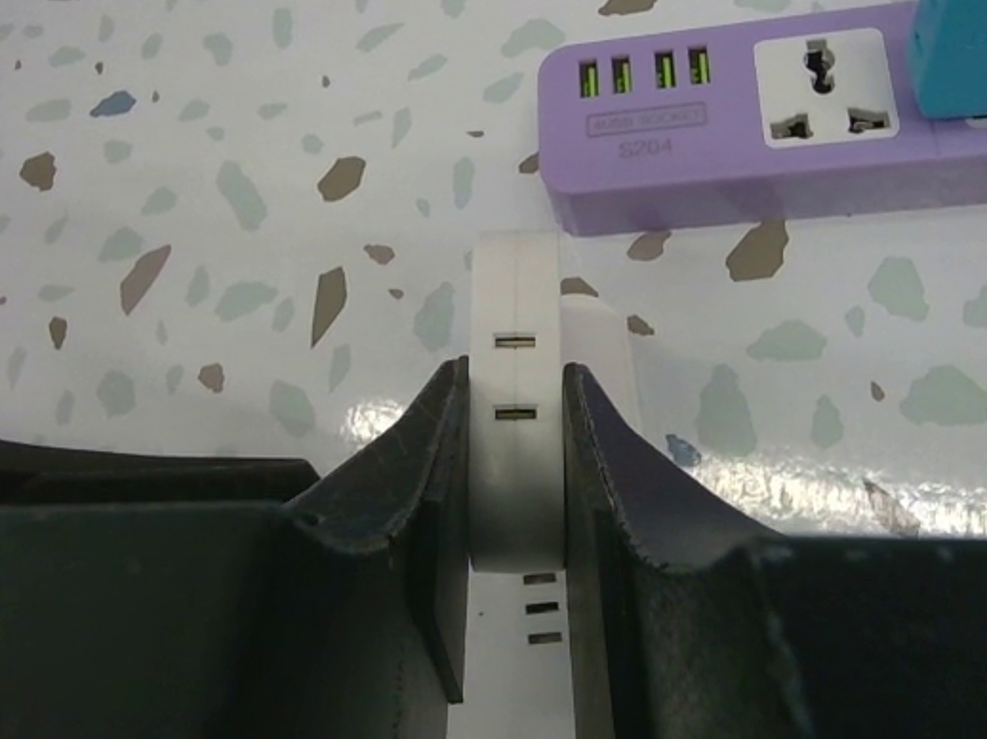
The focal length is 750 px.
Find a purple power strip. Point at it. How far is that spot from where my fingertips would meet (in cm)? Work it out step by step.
Where the fingertips would meet: at (516, 383), depth ≈ 14.9 cm
Purple power strip: at (643, 159), depth ≈ 20.3 cm
Forward = object depth - fingertip depth = 20.3 - 14.9 = 5.4 cm
Right of the fingertips ≈ 3.4 cm
Down from the fingertips ≈ -5.4 cm
Total distance = sqrt(forward^2 + right^2 + down^2) = sqrt(5.4^2 + 3.4^2 + (-5.4)^2) = 8.4 cm
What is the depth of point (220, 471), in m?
0.184
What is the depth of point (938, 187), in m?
0.201
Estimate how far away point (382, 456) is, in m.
0.097
